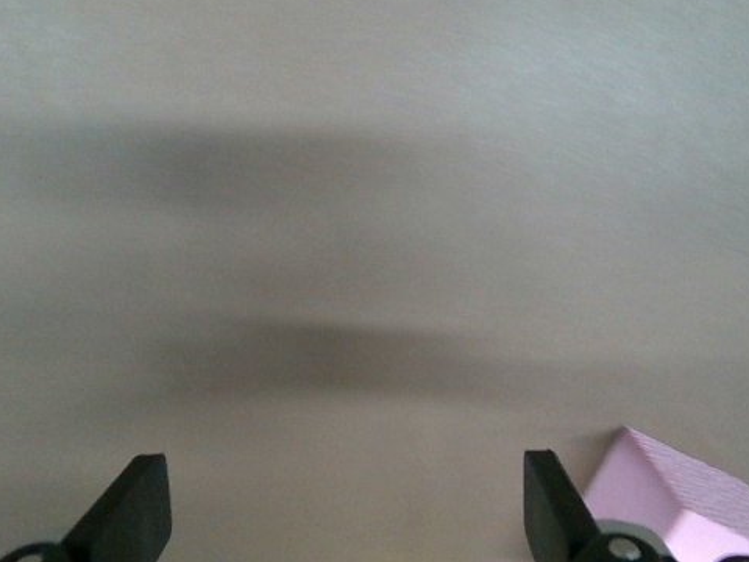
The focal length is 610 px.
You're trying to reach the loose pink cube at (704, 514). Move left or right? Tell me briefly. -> Confirmed: right.
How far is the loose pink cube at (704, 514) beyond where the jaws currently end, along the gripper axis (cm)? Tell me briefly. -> 3.7 cm in the pointing direction.
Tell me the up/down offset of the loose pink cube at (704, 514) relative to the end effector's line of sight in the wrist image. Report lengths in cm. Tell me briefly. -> Should be 3.9 cm down.
